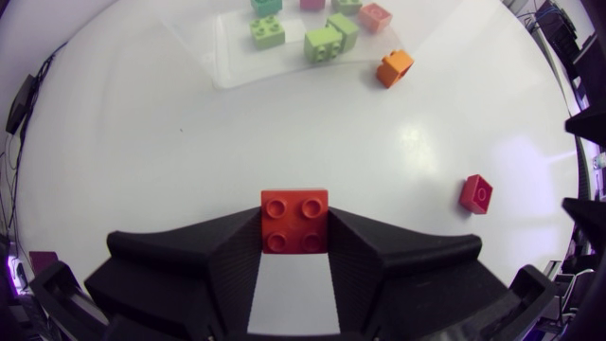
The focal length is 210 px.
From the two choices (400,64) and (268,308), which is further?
(400,64)

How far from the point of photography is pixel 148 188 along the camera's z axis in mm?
182

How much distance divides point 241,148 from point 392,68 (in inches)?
6.39

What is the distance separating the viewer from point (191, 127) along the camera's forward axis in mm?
197

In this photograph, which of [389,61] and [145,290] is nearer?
[145,290]

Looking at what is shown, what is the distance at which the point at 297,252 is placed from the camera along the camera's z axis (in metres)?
0.094

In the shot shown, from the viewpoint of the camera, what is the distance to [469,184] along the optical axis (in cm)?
16.9

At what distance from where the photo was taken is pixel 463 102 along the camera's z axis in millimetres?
203

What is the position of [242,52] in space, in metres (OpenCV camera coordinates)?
(-0.042, -0.084, 0.160)

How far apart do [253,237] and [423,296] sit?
0.214 ft

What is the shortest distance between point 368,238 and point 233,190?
5.80 inches

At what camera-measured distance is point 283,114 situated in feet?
0.652

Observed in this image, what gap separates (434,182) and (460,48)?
0.232m

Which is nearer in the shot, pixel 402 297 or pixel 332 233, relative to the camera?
pixel 402 297

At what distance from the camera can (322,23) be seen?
143 millimetres

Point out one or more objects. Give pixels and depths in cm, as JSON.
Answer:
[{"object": "red brick", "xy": [295, 221], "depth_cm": 9.5}]

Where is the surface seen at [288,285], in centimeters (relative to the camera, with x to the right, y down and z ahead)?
(-0.5, 11.3, 16.0)

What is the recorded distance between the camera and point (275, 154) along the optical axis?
0.189 m
